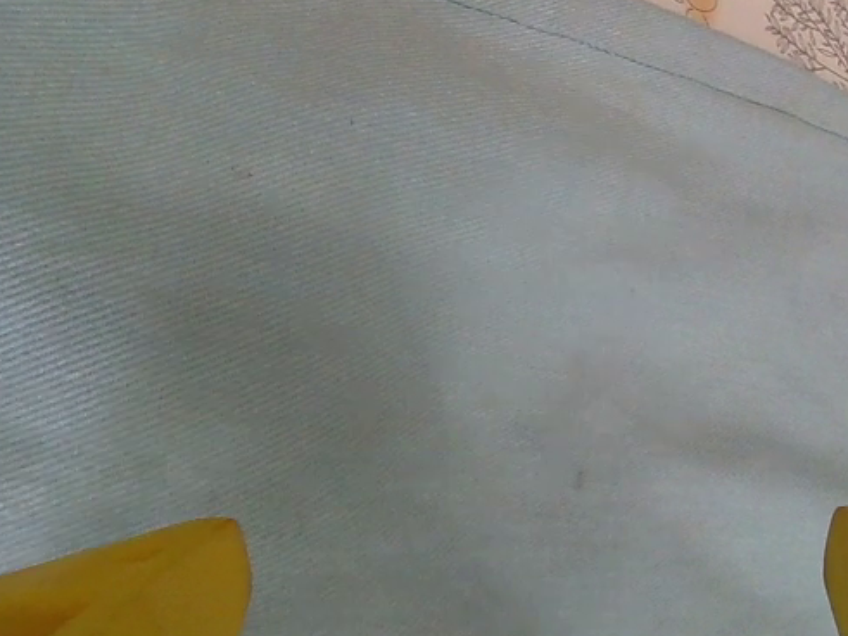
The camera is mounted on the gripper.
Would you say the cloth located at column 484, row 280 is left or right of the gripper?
left
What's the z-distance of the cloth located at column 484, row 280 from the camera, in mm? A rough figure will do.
about 182 mm
